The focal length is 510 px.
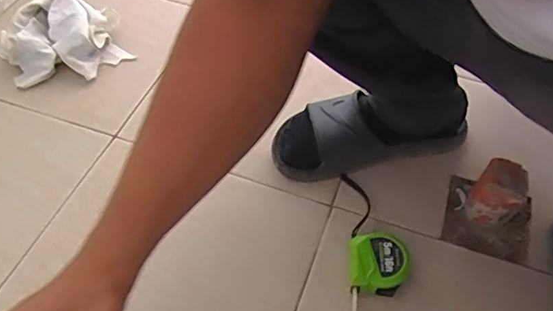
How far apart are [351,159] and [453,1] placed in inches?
10.93

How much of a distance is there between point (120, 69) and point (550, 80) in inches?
22.80

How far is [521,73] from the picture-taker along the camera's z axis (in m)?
0.397

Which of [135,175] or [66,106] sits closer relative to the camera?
[135,175]

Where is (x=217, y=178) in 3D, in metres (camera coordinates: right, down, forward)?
(-0.047, 0.018, 0.409)

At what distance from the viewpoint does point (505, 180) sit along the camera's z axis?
576mm

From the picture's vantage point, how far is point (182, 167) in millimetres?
380

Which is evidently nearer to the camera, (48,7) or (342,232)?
(342,232)

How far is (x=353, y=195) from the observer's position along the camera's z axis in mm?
636

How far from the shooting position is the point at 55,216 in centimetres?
60.2

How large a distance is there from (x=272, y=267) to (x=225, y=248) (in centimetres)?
5.8

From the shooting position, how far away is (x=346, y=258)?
58.1cm

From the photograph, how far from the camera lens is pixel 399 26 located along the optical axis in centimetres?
52.1

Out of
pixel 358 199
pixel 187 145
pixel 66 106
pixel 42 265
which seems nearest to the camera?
pixel 187 145

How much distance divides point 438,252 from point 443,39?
0.252 metres

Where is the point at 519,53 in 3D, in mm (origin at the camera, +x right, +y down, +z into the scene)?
(179, -75, 377)

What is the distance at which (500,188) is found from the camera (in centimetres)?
56.7

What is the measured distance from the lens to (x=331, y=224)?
613 millimetres

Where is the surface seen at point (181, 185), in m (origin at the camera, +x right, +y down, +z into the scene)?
(-0.071, 0.022, 0.384)

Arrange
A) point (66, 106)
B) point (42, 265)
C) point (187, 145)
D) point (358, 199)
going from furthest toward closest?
point (66, 106)
point (358, 199)
point (42, 265)
point (187, 145)

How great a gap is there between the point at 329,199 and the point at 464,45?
0.259m

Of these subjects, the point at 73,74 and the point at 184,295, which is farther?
the point at 73,74

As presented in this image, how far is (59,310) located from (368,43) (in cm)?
38.0
